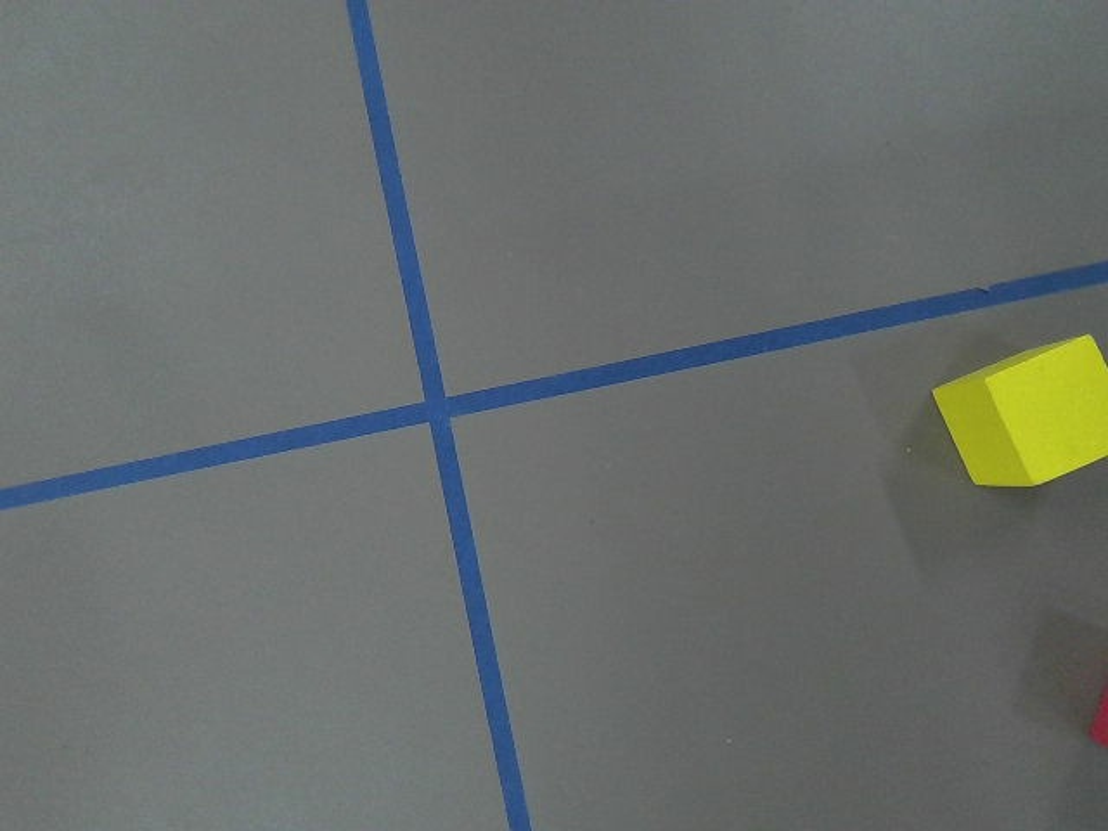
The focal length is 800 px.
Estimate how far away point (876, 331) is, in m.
0.383
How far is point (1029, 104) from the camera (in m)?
0.385
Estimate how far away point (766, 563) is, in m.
0.380
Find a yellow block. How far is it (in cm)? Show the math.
Position in the image: (1025, 416)
Edges: (1011, 357), (1058, 474)
Size in the image = √((1058 − 1011)² + (474 − 357)²) = 126 px
Physical size ≈ 5.2 cm
Depth = focal length × physical size / size in the image = 800 × 5.2 / 126 = 33.0 cm
